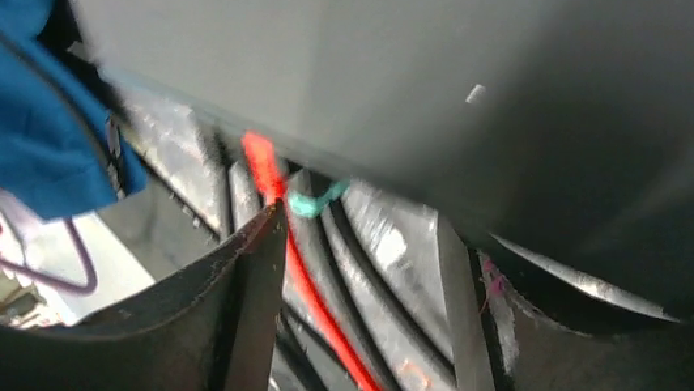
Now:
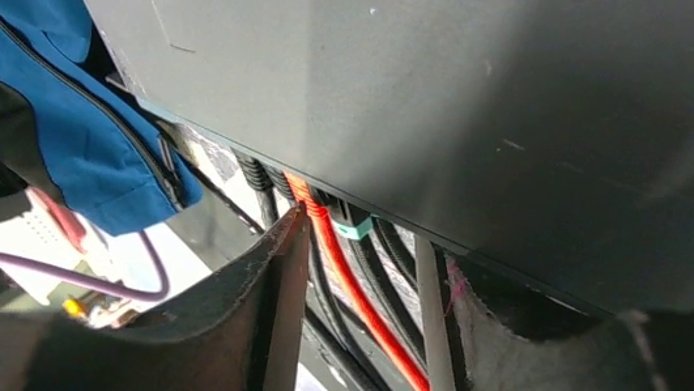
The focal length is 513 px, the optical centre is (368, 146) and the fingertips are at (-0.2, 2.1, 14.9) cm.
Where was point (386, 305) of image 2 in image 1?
[336, 291]
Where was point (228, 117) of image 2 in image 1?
[214, 83]
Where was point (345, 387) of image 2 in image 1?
[274, 387]
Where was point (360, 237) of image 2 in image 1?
[313, 215]
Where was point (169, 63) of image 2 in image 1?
[150, 28]
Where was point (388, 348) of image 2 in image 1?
[333, 339]
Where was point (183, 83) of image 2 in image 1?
[164, 46]
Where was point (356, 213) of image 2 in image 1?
[318, 187]
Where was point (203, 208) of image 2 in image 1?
[144, 199]
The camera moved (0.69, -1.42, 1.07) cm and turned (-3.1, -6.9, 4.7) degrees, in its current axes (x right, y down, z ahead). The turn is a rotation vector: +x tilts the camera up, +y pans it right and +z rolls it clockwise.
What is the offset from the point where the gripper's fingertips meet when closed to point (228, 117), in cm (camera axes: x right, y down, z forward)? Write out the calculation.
Same point in image 1: (214, 83)
Lens distortion: small
Corrected for the turn = (214, 83) rotated by (3.1, 6.9, -4.7) degrees = (273, 67)
Disparity in y = 67 - 117 = -50 px
Pixels from centre = 67 - 146 = -79 px
Depth = (focal length * move down - pixels from centre * move ahead) / disparity = (513 * (-1.42) - (-79) * 1.07) / (-50) = (-728.46 - (-84.53)) / (-50) = -643.93 / (-50) = 12.9 cm
Right of the camera = (x - centre x) * depth / focal length = (228 - 368) * 12.9 / 513 = -3.5 cm
Down from the camera = (y - centre y) * depth / focal length = (117 - 146) * 12.9 / 513 = -0.7 cm
Offset = (right, down, depth) - fingertips = (-3.5, -0.7, 12.9) - (-0.2, 2.1, 14.9) = (-3.3, -2.8, -2.0) cm
If I closed now, would that point be between the fingertips? no
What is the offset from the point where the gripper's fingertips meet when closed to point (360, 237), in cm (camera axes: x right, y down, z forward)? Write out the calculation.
Same point in image 1: (313, 215)
Lens distortion: small
Corrected for the turn = (313, 215) rotated by (3.1, 6.9, -4.7) degrees = (380, 188)
Disparity in y = 188 - 237 = -49 px
Pixels from centre = 188 - 146 = 42 px
Depth = (focal length * move down - pixels from centre * move ahead) / disparity = (513 * (-1.42) - 42 * 1.07) / (-49) = (-728.46 - 44.94) / (-49) = -773.4 / (-49) = 15.8 cm
Right of the camera = (x - centre x) * depth / focal length = (360 - 368) * 15.8 / 513 = -0.2 cm
Down from the camera = (y - centre y) * depth / focal length = (237 - 146) * 15.8 / 513 = 2.8 cm
Offset = (right, down, depth) - fingertips = (-0.2, 2.8, 15.8) - (-0.2, 2.1, 14.9) = (0.0, 0.7, 0.9) cm
If I closed now, would that point be between the fingertips? maybe
